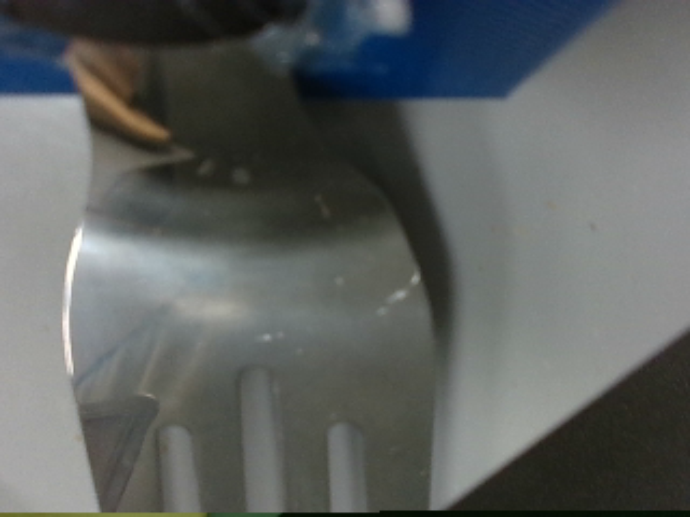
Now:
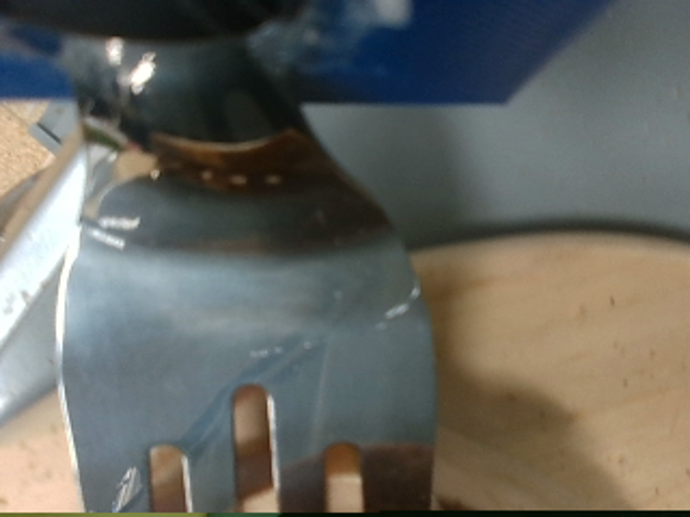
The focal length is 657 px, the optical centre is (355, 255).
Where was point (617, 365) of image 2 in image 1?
out of view
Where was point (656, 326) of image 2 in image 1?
out of view
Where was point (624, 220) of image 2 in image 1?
out of view
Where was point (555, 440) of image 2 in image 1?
out of view
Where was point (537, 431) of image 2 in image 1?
out of view
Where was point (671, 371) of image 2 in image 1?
out of view
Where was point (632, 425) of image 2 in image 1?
out of view
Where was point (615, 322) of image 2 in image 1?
out of view
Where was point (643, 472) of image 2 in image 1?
out of view
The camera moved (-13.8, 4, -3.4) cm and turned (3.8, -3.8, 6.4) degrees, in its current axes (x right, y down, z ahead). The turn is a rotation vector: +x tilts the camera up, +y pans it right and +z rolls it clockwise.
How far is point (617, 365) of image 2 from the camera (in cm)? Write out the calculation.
In image 1: out of view, so can't triangulate
Depth: about 11.6 cm
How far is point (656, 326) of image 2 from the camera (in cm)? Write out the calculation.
In image 1: out of view, so can't triangulate
Depth: about 11.4 cm
